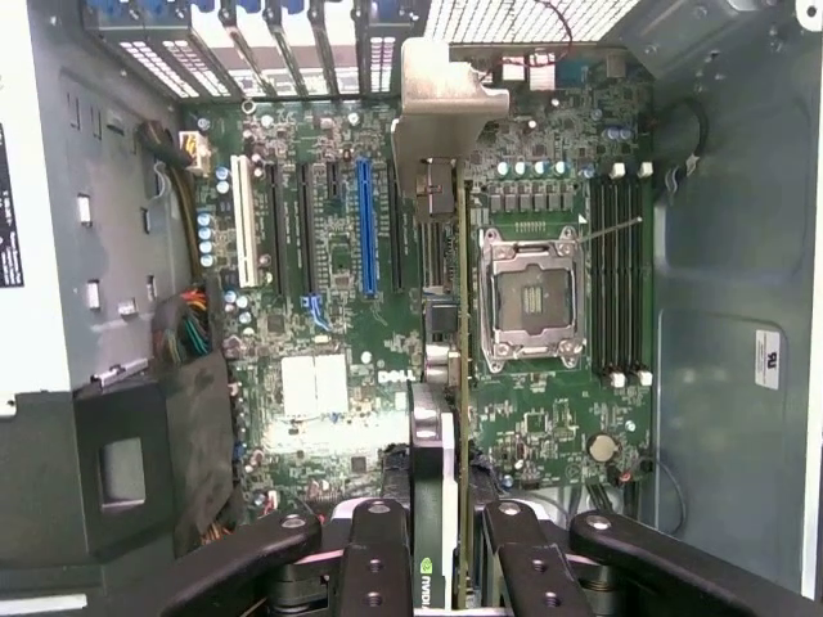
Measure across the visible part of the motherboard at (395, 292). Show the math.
True span: about 30.4 cm
Edge pixels: (222, 310), (650, 266)
Span in pixels = sqrt((650 - 222)^2 + (310 - 266)^2) = 430 px
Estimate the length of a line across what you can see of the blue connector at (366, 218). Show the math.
True span: about 9.2 cm
Edge pixels: (364, 158), (370, 295)
Span in pixels = sqrt((370 - 364)^2 + (295 - 158)^2) = 137 px
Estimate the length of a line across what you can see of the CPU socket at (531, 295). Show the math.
True span: about 8.4 cm
Edge pixels: (531, 241), (533, 358)
Span in pixels = sqrt((533 - 531)^2 + (358 - 241)^2) = 117 px
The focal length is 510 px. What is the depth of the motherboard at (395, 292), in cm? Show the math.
Distance = focal length * true span / span in pixels = 510 * 30.4 / 430 = 36.1 cm
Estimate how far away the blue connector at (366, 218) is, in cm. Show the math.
Distance = focal length * true span / span in pixels = 510 * 9.2 / 137 = 34.2 cm
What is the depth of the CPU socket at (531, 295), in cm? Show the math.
Distance = focal length * true span / span in pixels = 510 * 8.4 / 117 = 36.6 cm
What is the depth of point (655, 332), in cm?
37.0
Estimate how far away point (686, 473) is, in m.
0.343
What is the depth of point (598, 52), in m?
0.328
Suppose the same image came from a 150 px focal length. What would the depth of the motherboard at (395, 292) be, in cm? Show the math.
Distance = focal length * true span / span in pixels = 150 * 30.4 / 430 = 10.6 cm
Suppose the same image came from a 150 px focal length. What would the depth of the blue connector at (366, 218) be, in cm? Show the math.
Distance = focal length * true span / span in pixels = 150 * 9.2 / 137 = 10.1 cm
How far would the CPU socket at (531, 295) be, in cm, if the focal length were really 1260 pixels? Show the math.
Distance = focal length * true span / span in pixels = 1260 * 8.4 / 117 = 90.5 cm
